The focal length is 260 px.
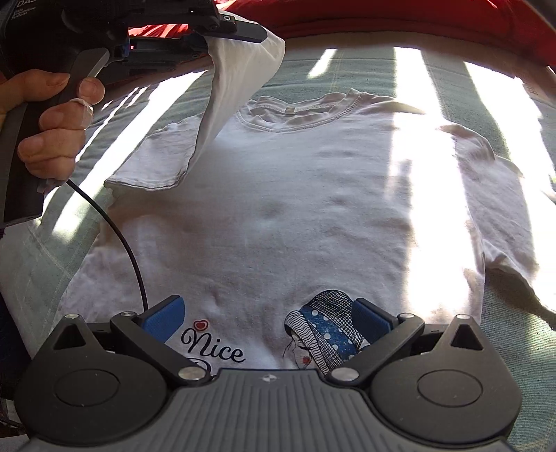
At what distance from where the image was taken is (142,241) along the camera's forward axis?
283mm

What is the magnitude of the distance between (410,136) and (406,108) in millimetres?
53

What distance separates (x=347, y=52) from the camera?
380mm

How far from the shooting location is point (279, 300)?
0.202 metres

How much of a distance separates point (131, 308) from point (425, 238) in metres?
0.291

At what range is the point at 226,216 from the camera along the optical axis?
0.848ft

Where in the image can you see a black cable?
(120, 234)

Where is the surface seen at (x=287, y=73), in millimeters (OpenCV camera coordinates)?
(32, -294, 392)

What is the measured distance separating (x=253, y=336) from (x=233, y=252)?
0.080m

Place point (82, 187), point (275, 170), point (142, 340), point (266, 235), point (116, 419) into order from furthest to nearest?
point (82, 187) → point (275, 170) → point (266, 235) → point (142, 340) → point (116, 419)

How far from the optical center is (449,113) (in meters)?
0.242

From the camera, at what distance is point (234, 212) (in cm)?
25.7

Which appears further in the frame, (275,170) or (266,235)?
(275,170)

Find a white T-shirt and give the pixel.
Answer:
[295,216]

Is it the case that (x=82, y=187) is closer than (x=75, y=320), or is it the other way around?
(x=75, y=320)

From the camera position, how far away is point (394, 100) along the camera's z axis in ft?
0.861

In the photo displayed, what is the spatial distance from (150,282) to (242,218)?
11.9 cm

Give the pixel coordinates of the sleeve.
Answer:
[240,83]

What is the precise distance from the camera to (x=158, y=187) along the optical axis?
31.2 cm

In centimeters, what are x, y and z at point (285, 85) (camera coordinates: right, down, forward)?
(2.7, -25.4, 37.3)
